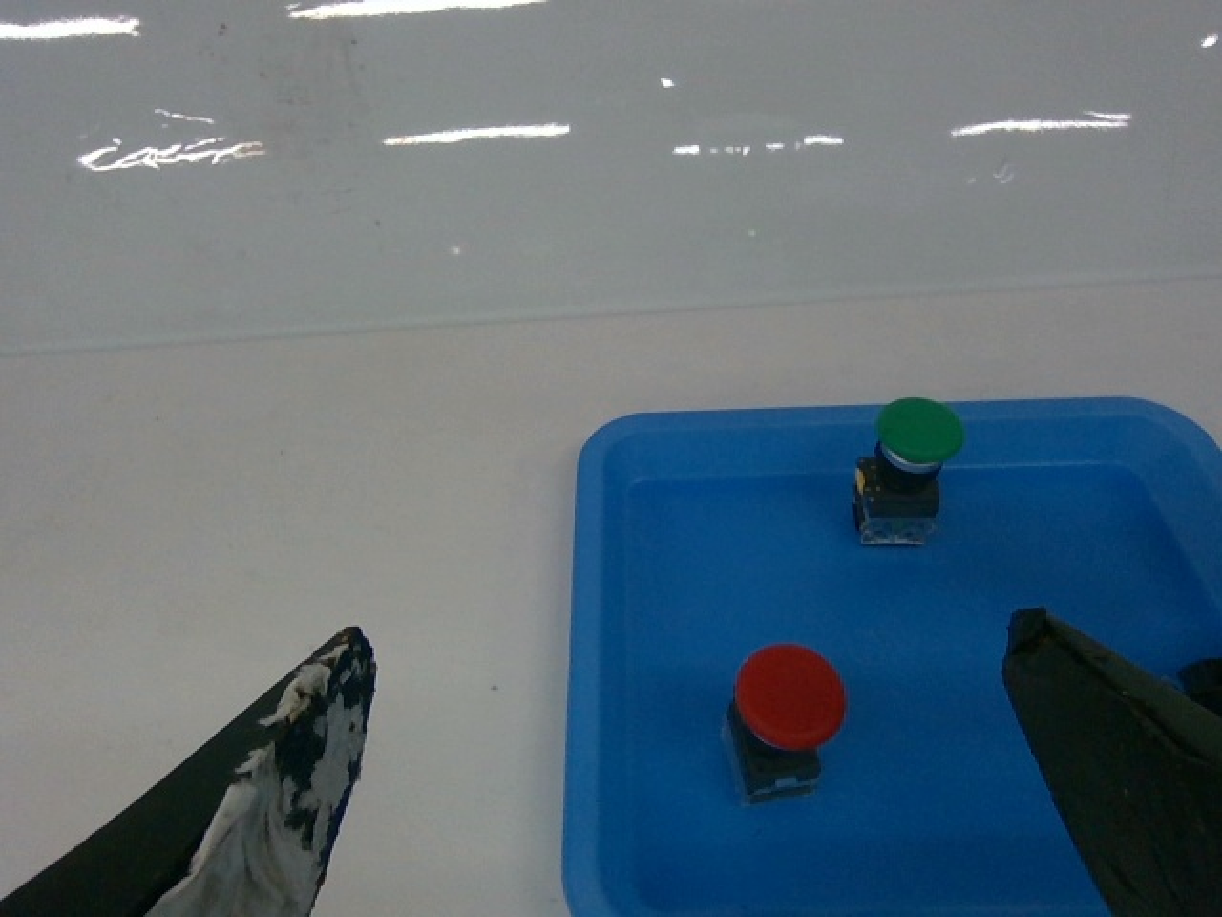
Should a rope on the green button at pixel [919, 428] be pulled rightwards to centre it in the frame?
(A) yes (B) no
(B) no
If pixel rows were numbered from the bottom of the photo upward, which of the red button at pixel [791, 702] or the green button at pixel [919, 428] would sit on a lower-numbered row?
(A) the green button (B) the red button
(B) the red button
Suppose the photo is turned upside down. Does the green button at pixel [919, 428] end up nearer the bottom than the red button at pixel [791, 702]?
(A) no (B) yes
(B) yes
